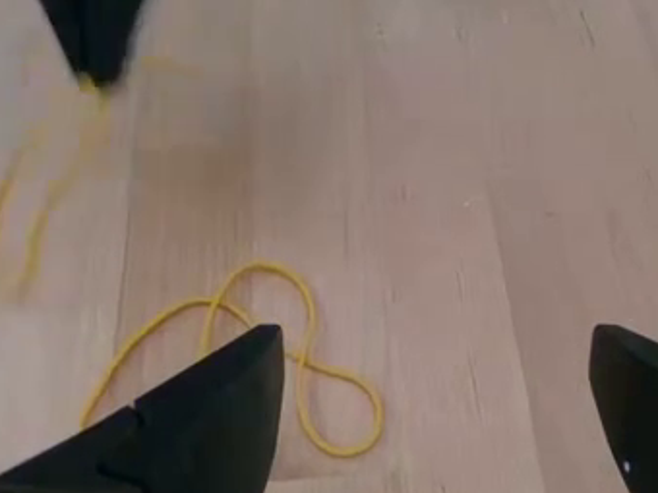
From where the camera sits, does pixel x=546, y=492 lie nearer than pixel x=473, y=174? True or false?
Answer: True.
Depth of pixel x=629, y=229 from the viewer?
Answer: About 24.5 cm.
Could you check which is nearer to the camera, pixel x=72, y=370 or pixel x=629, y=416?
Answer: Pixel x=629, y=416 is closest.
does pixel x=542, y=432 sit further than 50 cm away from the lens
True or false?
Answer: False.
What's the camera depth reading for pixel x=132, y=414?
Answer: About 7.4 cm from the camera.
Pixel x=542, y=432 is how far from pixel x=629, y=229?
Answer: Estimated: 9.4 cm.
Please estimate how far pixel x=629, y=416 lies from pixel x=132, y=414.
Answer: It comes to 6.8 cm.
